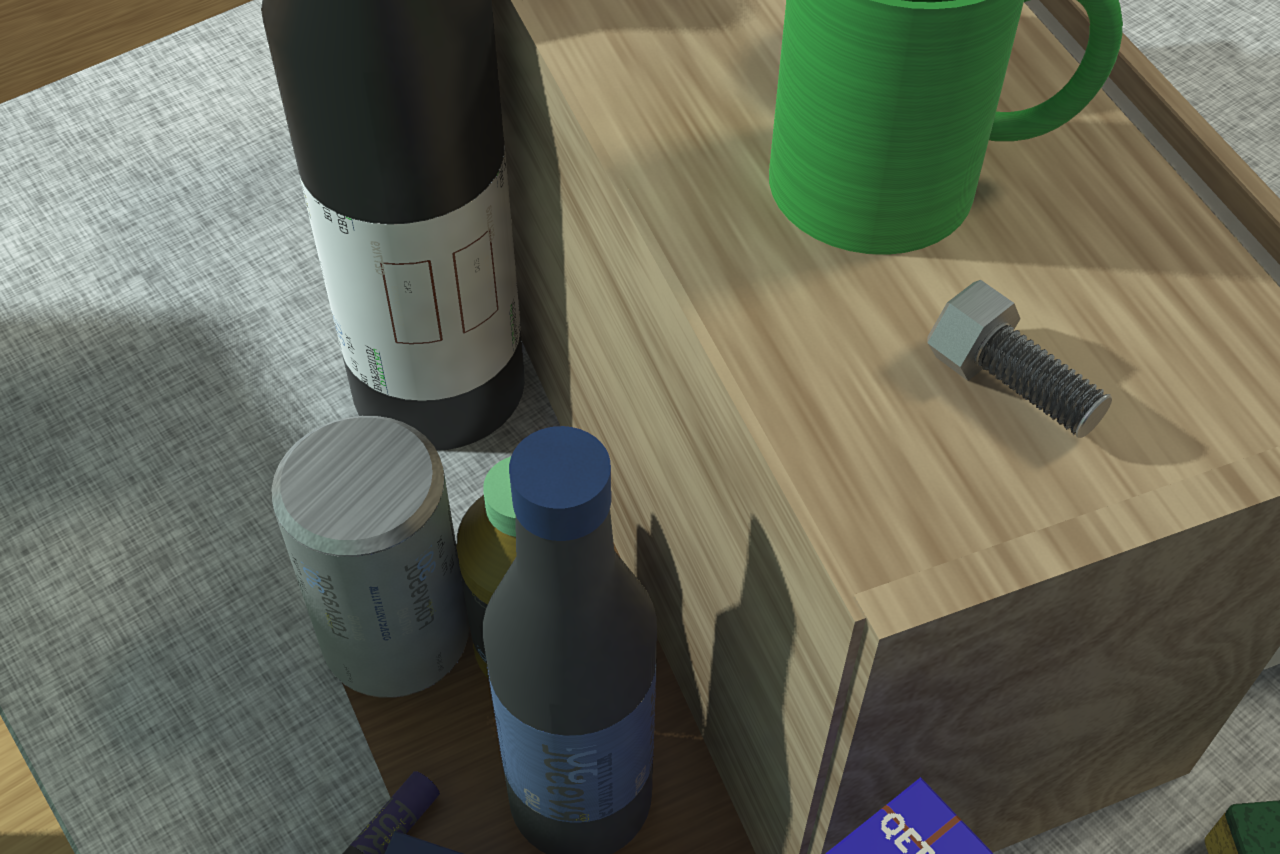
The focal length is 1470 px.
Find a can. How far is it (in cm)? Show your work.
Position in the image: (374, 553)
Endpoints: (298, 582), (453, 530)
Size in pixels = sqrt((453 - 298)^2 + (582 - 530)^2) = 163 px
Real size ≈ 6.4 cm
Distance from the camera = focal length * real size / size in pixels = 1470 * 6.4 / 163 = 57.7 cm
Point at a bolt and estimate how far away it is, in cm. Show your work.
Position in the image: (1012, 358)
Endpoints: (944, 307), (1099, 421)
Size in pixels = sqrt((1099 - 944)^2 + (421 - 307)^2) = 192 px
Real size ≈ 5.6 cm
Distance from the camera = focal length * real size / size in pixels = 1470 * 5.6 / 192 = 42.9 cm
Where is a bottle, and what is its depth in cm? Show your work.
Position in the image: (571, 655)
Endpoints: (484, 640), (656, 640)
Size in pixels = 656 - 484 = 172 px
Real size ≈ 5.8 cm
Distance from the camera = focal length * real size / size in pixels = 1470 * 5.8 / 172 = 49.6 cm
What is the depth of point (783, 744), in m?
0.509
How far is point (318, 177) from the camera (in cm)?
59.4
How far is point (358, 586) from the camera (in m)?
0.564
